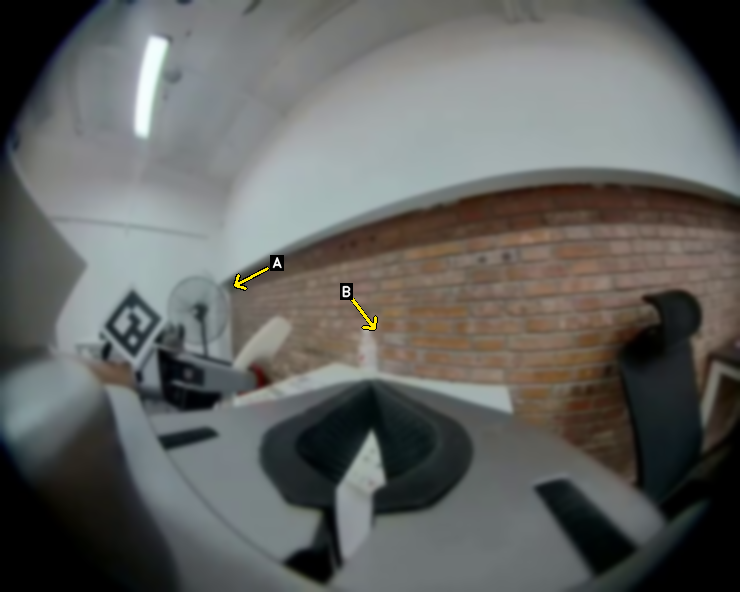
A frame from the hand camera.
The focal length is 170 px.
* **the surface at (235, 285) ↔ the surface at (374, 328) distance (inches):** 90.3
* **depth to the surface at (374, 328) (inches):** 31.4
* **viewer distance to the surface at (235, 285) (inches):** 81.1
